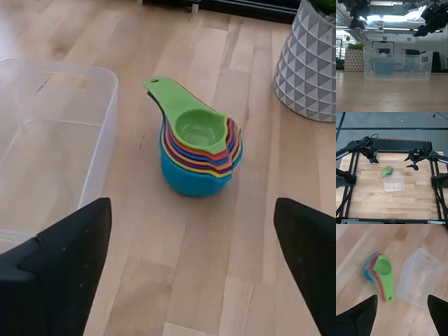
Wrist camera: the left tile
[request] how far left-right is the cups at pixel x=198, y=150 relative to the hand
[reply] 2.1 cm to the right
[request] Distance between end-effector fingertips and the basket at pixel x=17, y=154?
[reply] 31.0 cm
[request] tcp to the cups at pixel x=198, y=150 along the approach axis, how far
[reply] 17.6 cm
